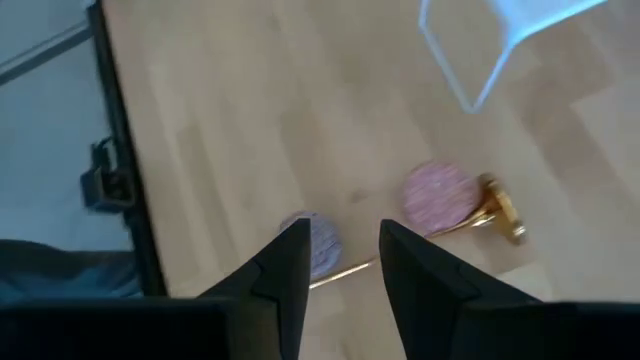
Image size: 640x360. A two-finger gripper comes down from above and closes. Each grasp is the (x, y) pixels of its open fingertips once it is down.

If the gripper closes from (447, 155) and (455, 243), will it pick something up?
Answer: Yes

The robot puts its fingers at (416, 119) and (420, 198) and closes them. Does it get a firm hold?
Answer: No

